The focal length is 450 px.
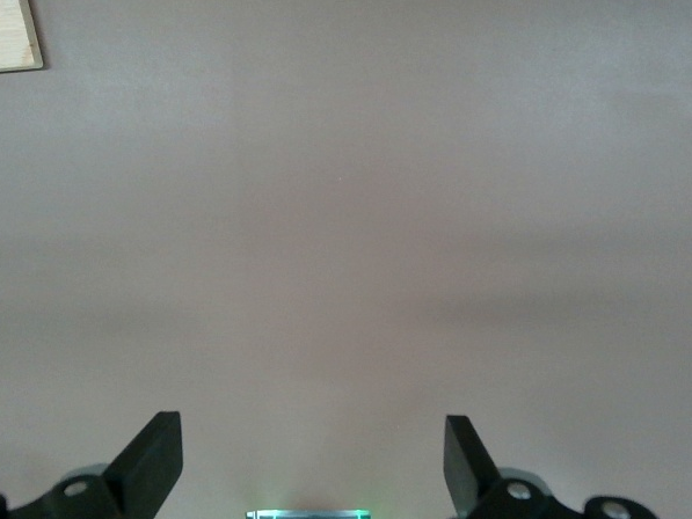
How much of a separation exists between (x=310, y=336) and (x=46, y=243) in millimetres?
368

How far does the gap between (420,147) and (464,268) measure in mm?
170

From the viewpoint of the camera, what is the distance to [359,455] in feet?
2.230

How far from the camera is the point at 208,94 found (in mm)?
539

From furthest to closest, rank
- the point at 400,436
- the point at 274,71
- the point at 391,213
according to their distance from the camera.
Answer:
the point at 400,436 → the point at 391,213 → the point at 274,71

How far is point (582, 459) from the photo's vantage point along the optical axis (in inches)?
27.03

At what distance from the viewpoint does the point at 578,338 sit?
631 millimetres

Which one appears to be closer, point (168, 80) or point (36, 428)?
point (168, 80)

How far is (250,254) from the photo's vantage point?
0.592 metres

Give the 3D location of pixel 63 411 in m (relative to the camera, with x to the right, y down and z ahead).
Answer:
(-0.415, 0.224, 0.652)

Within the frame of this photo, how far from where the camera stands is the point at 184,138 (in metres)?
0.552

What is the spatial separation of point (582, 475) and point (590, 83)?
578 millimetres

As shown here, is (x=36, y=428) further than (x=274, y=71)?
Yes

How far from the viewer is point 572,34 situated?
526 mm

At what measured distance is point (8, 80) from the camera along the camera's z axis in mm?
531

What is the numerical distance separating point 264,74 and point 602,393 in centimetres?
64.4

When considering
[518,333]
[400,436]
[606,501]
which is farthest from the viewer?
[400,436]

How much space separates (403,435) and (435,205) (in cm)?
34.7

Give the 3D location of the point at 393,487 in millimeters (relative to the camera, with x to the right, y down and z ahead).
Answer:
(74, 356, 696)

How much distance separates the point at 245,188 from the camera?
0.569 m

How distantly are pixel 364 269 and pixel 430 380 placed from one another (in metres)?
0.194

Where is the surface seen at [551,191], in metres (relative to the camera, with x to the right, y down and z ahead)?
(0.264, -0.087, 0.575)
